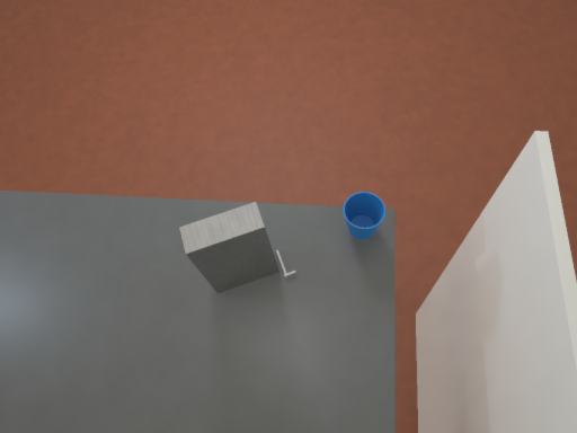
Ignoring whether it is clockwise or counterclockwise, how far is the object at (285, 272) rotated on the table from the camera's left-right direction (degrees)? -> 70°
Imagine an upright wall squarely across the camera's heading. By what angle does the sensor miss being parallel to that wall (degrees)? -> 63°
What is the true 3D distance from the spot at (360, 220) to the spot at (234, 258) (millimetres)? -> 314 mm
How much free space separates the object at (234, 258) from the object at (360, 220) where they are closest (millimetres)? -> 161 mm
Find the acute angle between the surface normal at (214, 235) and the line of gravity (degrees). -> 0°
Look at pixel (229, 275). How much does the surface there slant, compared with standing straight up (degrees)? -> 0°
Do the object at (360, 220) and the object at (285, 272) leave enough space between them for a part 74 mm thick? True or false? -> true
